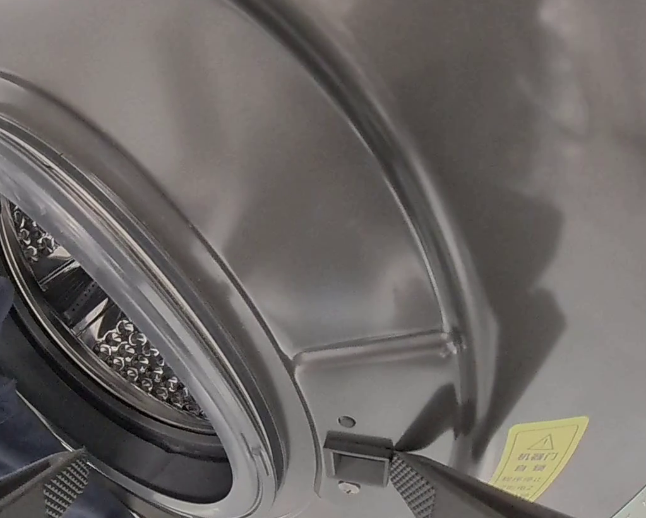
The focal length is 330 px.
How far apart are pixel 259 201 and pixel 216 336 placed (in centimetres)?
4.6

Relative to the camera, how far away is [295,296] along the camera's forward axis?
0.242 ft

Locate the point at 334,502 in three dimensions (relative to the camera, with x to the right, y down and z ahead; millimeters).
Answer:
(10, 99, 117)

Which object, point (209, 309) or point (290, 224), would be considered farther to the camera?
point (209, 309)

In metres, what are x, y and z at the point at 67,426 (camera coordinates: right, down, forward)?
(-0.246, 0.168, 0.233)

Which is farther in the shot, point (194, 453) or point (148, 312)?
point (194, 453)

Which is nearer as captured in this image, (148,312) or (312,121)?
(312,121)

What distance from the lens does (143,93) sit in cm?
5.7

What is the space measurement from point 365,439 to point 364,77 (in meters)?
0.091

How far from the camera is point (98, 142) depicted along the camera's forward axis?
0.066 metres

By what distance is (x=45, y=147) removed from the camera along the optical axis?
70mm

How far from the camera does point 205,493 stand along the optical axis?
0.188 m

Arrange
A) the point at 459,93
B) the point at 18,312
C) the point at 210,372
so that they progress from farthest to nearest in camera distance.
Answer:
the point at 18,312
the point at 210,372
the point at 459,93

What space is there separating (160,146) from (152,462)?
0.998 ft

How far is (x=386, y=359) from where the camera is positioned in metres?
0.074

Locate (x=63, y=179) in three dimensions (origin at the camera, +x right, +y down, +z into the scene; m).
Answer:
(-0.071, -0.025, 0.072)

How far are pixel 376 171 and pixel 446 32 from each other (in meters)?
0.024

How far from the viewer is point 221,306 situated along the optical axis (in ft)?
0.275

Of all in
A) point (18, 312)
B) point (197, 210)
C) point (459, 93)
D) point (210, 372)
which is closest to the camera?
point (459, 93)

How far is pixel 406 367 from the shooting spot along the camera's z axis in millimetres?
73

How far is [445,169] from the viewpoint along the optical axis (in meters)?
0.052
